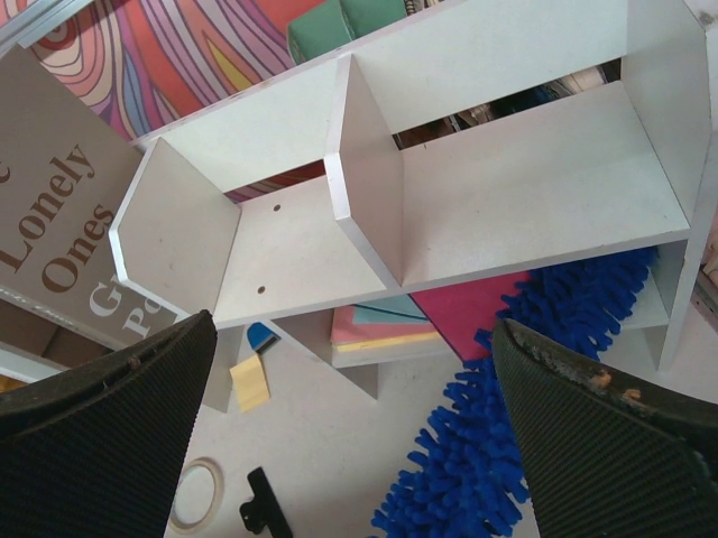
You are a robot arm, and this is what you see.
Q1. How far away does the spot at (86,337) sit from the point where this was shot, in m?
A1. 0.384 m.

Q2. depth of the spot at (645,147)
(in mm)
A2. 301 mm.

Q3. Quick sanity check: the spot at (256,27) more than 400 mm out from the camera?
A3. Yes.

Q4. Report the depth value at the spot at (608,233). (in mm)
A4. 282 mm.

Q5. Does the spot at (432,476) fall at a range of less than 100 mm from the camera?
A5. No.

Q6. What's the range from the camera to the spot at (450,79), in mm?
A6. 335 mm.

